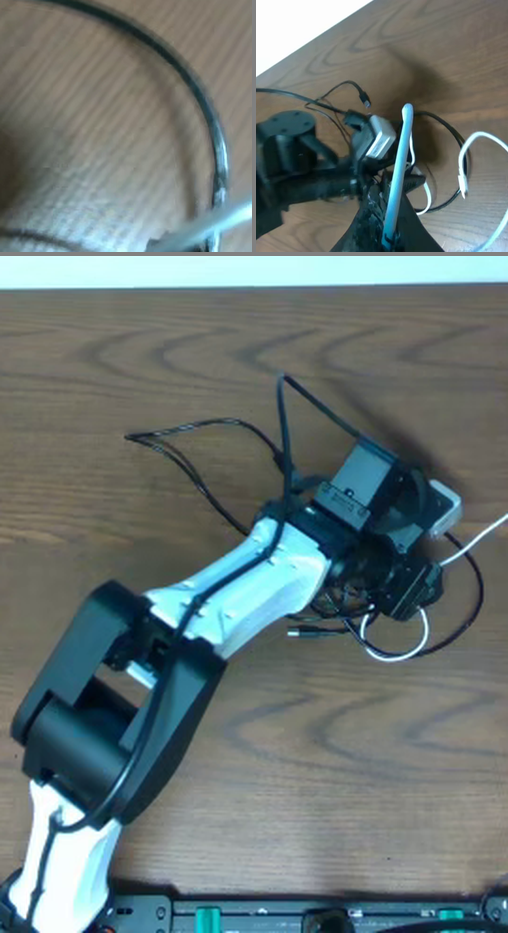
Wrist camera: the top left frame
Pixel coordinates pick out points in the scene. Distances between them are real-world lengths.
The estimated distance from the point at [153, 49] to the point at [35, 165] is 2.4 inches.
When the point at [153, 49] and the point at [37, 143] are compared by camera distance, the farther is the point at [153, 49].
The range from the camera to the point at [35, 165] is 5.0 inches.
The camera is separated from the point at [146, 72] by 5.9 inches.
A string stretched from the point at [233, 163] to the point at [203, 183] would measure 0.6 inches.
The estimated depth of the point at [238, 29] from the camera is 6.7 inches.
